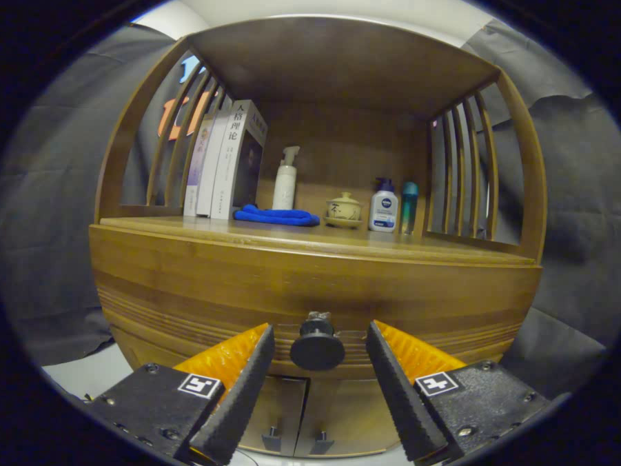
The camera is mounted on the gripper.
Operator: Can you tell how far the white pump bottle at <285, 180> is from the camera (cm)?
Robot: Seen from the camera, the white pump bottle at <285, 180> lies at a depth of 46.5 centimetres.
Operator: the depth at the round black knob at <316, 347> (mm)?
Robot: The round black knob at <316, 347> appears at a camera distance of 122 millimetres.
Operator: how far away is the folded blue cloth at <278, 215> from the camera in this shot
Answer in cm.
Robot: In camera coordinates, the folded blue cloth at <278, 215> has a depth of 36.8 centimetres.
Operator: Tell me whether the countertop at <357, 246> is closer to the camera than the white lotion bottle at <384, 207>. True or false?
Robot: True
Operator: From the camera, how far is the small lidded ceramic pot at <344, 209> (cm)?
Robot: Looking through the camera, the small lidded ceramic pot at <344, 209> is about 43.4 centimetres away.
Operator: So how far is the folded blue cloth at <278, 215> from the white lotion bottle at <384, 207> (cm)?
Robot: The 3D distance between the folded blue cloth at <278, 215> and the white lotion bottle at <384, 207> comes to 24.6 centimetres.
